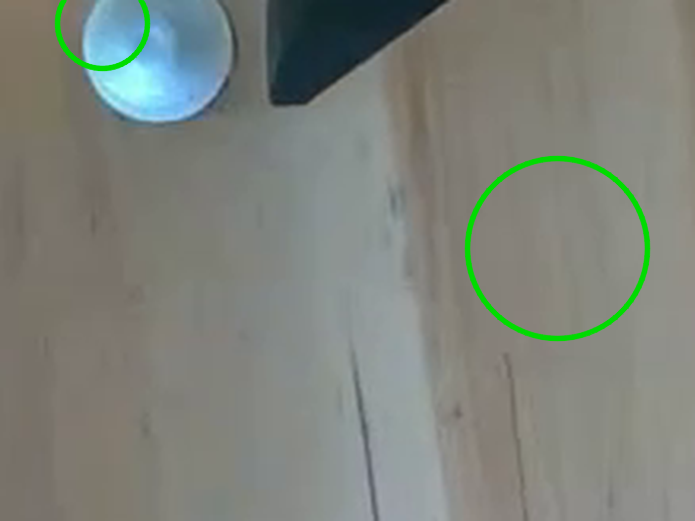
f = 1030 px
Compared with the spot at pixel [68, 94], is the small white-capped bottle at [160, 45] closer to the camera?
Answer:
Yep
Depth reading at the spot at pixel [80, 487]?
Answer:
It's about 0.160 m away.
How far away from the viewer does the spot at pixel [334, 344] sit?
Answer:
About 0.161 m.
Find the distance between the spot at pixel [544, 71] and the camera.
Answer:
Looks like 0.159 m.
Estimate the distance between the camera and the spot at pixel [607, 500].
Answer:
The depth is 0.172 m.
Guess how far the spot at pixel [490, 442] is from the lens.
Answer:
Roughly 0.168 m from the viewpoint.
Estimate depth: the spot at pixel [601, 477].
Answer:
Estimated at 0.171 m.
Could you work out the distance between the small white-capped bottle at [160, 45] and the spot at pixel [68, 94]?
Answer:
About 0.040 m apart.
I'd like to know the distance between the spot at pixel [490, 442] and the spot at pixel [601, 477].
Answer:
About 0.019 m apart.
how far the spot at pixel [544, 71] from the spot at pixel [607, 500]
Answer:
That's roughly 0.068 m.
